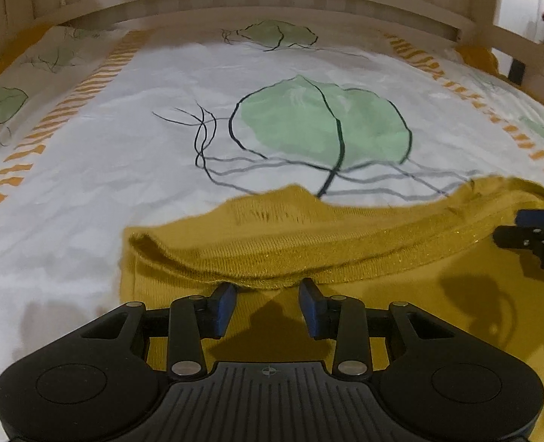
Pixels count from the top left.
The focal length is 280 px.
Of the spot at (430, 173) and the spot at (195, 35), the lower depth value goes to the spot at (430, 173).
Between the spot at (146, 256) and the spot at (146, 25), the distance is 95.1 centimetres.
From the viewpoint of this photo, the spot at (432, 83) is 51.1 centimetres away.
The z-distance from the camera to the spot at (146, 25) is 71.5 centimetres.
